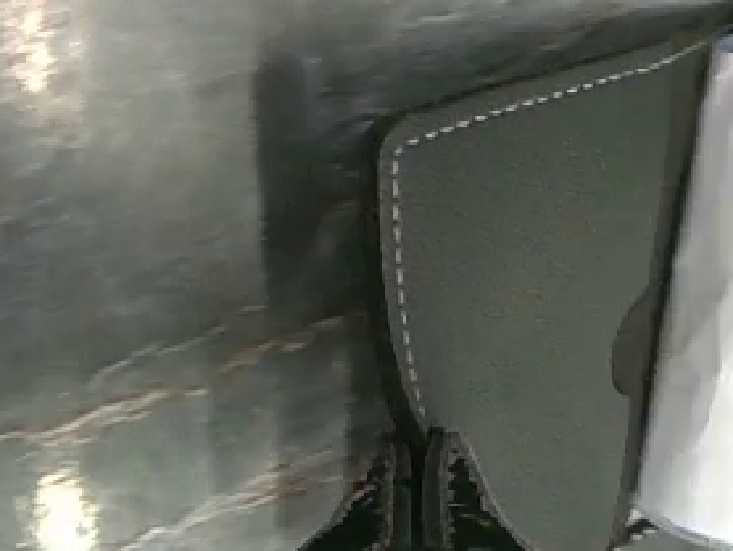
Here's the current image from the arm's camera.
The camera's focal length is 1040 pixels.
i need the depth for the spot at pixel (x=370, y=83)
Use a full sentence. The spot at pixel (x=370, y=83) has a depth from the camera of 14 cm.
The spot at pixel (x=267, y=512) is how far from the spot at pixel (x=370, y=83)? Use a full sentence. Going straight from the spot at pixel (x=370, y=83) to the spot at pixel (x=267, y=512) covers 7 cm.
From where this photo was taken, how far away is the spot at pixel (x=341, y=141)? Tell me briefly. The spot at pixel (x=341, y=141) sits 14 cm from the camera.
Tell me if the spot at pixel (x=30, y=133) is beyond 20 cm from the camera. No.
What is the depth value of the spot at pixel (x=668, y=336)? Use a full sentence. Measured from the camera, the spot at pixel (x=668, y=336) is 19 cm away.
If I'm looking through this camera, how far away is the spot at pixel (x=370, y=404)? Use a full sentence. The photo places the spot at pixel (x=370, y=404) at a depth of 17 cm.
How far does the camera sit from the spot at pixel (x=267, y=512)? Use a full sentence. The spot at pixel (x=267, y=512) lies at roughly 16 cm from the camera.
